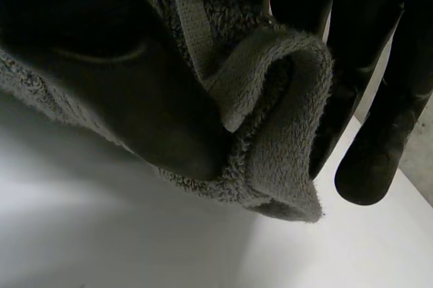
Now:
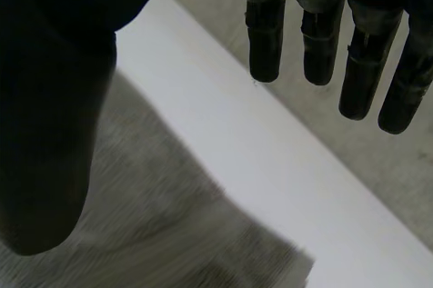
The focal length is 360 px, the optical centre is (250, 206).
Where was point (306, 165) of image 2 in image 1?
[396, 196]
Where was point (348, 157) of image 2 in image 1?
out of view
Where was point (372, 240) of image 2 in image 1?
out of view
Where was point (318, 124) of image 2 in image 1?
[407, 159]
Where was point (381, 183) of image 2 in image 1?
out of view
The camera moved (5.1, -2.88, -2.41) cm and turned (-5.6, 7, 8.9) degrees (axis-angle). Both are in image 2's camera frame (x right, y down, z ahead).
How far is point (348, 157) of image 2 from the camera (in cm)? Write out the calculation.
In image 1: out of view, so can't triangulate
Depth by eye ≈ 66.3 cm
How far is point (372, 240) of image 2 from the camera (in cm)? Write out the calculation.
In image 1: out of view, so can't triangulate
Depth by eye ≈ 50.7 cm
